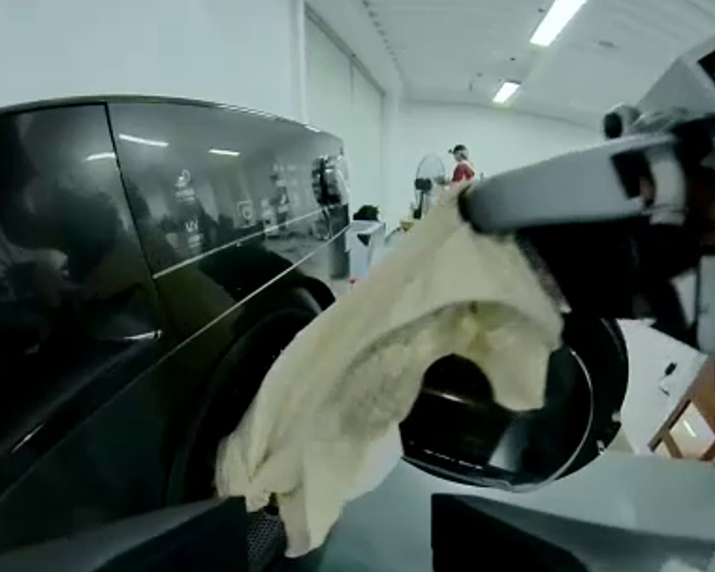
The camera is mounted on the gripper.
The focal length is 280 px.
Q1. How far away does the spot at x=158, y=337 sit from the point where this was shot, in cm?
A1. It's 12.9 cm away.

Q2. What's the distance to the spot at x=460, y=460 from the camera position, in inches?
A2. I'd estimate 16.3 in.

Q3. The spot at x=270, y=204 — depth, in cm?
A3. Close to 22.4 cm.

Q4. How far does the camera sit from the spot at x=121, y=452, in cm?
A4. The depth is 10.0 cm.

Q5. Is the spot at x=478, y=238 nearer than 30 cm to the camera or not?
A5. Yes.

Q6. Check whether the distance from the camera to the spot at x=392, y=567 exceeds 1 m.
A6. No.

